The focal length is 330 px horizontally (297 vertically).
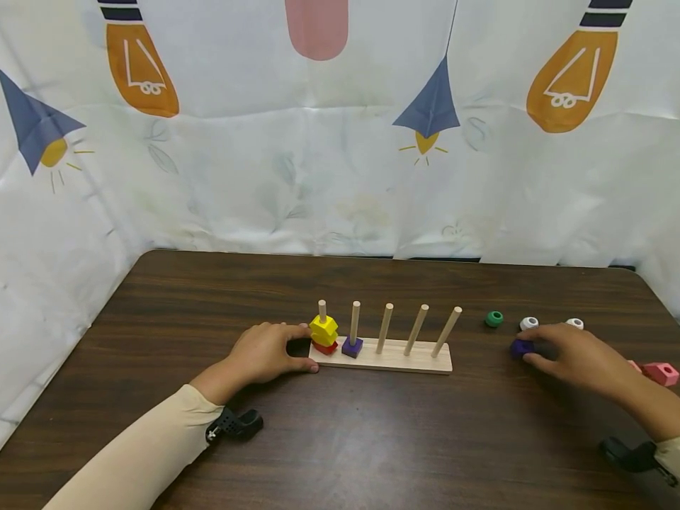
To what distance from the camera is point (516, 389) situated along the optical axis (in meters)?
0.488

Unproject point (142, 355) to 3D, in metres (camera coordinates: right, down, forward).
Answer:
(-0.310, 0.176, 0.513)

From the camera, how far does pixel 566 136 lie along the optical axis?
1.534 feet

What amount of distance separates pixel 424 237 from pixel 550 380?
33.0 cm

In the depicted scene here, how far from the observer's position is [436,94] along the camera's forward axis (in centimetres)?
41.2

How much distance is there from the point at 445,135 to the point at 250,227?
0.389 metres

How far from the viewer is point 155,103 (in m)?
0.457

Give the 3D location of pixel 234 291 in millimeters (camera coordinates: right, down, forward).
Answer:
(-195, 76, 606)

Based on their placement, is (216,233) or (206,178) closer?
(206,178)

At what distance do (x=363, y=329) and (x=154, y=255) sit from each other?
47.4cm

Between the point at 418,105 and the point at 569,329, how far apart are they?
1.312 ft

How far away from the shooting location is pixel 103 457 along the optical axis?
341 mm

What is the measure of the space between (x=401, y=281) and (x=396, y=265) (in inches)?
2.14

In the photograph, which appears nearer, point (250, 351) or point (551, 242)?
point (250, 351)

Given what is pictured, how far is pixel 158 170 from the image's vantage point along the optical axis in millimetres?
546

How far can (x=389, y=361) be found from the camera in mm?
501

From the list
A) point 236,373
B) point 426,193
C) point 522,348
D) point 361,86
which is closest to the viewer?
point 236,373

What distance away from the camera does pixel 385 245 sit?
2.190ft

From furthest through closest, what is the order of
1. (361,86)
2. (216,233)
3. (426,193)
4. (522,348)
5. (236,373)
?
(216,233) > (426,193) > (522,348) > (361,86) > (236,373)

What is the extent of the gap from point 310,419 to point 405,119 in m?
0.486

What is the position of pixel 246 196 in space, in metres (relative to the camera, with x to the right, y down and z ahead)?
(-0.165, -0.115, 0.579)

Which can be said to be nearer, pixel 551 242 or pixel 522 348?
pixel 522 348

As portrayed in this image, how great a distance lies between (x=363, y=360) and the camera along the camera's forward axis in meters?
0.505
